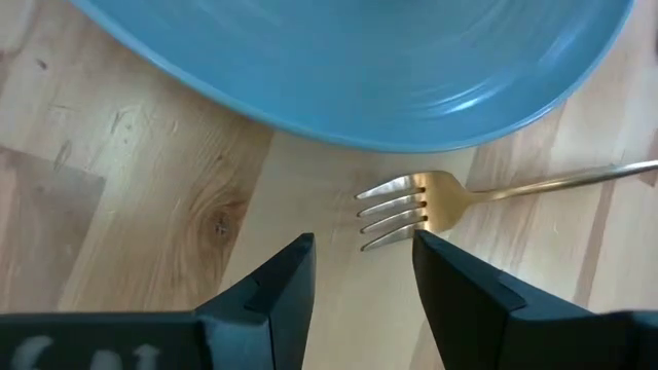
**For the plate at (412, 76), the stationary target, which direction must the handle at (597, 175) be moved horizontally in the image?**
Left

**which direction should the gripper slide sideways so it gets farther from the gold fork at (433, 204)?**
Left

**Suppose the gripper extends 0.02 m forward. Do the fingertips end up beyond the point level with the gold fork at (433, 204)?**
No

